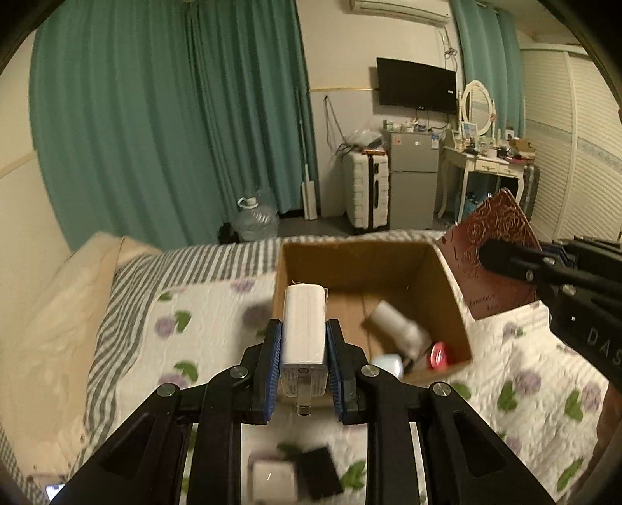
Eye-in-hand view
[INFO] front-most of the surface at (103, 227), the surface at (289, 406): the surface at (289, 406)
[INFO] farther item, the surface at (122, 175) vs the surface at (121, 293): the surface at (122, 175)
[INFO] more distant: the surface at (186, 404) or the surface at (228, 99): the surface at (228, 99)
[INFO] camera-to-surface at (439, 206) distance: 195.9 cm
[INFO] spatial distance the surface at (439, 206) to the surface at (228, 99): 216.1 cm
